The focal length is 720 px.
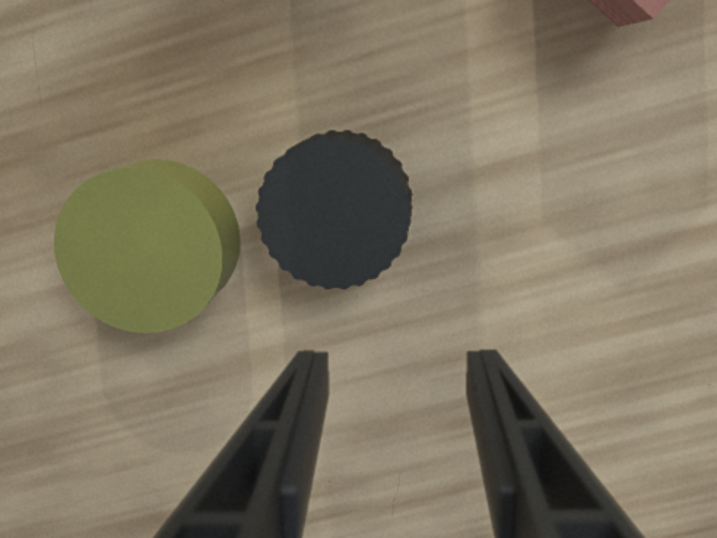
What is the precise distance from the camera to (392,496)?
262 millimetres

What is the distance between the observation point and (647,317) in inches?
9.30

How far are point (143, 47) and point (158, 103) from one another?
0.057ft

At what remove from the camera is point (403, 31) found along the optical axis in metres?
0.219

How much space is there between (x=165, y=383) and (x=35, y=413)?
50 mm

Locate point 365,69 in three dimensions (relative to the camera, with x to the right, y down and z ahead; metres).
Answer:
(0.002, -0.062, 0.223)

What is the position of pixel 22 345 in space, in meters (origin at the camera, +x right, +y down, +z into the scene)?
(-0.117, 0.027, 0.259)

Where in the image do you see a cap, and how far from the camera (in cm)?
(335, 209), 21.1 cm

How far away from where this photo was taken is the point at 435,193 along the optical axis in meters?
0.232

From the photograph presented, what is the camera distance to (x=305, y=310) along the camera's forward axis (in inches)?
9.70

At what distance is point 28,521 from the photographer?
279 millimetres

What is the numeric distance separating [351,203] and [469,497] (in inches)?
4.77

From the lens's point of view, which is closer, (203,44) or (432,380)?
(203,44)

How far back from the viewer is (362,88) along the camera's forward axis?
225 millimetres

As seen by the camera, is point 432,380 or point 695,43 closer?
point 695,43

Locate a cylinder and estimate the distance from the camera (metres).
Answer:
(146,244), 0.222 metres

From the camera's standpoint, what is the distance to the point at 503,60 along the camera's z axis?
0.219 m

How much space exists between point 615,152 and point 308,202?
0.098 metres
